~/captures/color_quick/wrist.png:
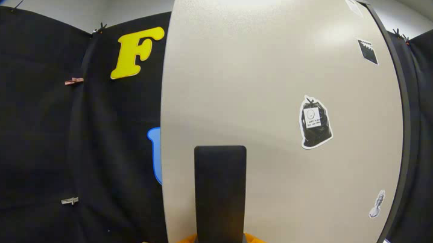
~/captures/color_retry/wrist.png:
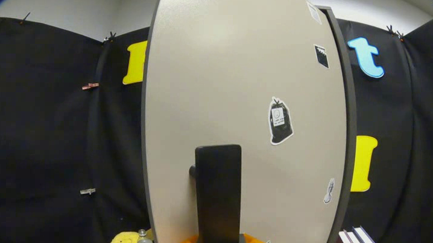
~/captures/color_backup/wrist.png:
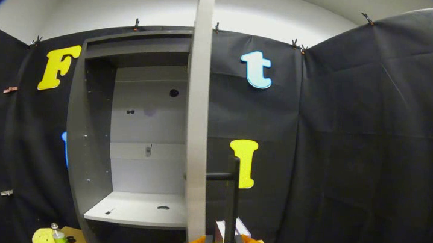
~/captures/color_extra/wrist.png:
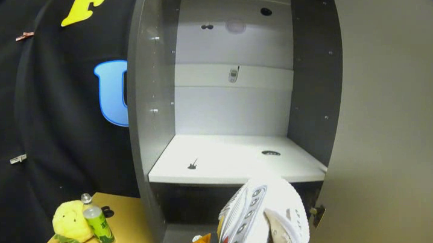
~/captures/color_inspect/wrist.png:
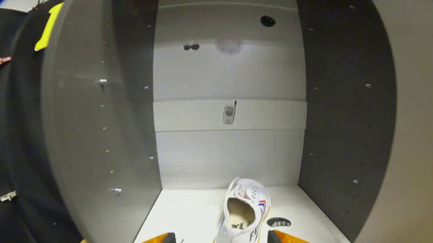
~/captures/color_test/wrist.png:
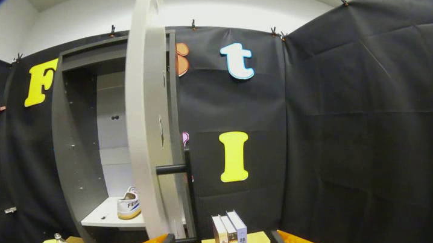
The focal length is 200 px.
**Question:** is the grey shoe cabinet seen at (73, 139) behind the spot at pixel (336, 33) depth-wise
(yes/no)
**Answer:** no

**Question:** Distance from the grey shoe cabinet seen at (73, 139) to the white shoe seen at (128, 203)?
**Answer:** 313 mm

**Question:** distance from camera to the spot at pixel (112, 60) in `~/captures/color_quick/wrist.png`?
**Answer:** 855 mm

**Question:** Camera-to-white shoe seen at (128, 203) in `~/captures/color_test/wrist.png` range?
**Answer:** 518 mm

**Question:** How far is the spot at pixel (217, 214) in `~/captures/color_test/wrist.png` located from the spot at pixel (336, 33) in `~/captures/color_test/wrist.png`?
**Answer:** 1293 mm

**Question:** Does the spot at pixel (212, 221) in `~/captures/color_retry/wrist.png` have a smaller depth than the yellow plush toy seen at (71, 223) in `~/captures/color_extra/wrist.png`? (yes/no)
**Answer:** yes

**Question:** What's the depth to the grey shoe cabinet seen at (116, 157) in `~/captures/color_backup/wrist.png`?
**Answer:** 744 mm

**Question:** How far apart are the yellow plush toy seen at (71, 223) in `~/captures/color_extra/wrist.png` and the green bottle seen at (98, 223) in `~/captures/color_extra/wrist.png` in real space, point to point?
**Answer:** 116 mm

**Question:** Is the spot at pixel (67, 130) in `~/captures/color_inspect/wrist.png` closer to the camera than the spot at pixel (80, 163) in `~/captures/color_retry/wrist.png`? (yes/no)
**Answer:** yes

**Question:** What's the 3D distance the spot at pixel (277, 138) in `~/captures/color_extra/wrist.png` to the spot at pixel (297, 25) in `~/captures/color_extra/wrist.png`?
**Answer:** 409 mm

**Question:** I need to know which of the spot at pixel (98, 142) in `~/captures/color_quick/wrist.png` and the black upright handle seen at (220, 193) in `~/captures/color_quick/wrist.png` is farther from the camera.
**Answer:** the spot at pixel (98, 142) in `~/captures/color_quick/wrist.png`

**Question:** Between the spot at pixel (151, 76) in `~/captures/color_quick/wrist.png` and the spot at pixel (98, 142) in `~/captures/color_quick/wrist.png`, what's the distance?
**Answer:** 427 mm

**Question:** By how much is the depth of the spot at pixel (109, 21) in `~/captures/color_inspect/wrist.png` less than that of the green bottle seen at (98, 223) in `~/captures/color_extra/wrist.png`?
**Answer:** 172 mm

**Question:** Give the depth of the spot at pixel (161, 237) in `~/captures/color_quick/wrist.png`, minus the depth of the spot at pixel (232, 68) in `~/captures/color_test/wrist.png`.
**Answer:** -322 mm

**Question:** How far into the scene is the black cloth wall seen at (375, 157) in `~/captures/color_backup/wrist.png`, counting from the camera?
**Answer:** 619 mm

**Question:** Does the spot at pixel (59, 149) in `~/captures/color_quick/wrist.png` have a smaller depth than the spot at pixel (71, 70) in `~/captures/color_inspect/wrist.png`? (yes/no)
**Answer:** no

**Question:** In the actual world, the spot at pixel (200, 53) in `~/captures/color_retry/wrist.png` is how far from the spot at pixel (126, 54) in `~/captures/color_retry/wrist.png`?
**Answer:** 1046 mm

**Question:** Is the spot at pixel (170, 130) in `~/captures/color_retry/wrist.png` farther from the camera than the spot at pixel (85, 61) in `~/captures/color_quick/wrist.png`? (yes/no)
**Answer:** no

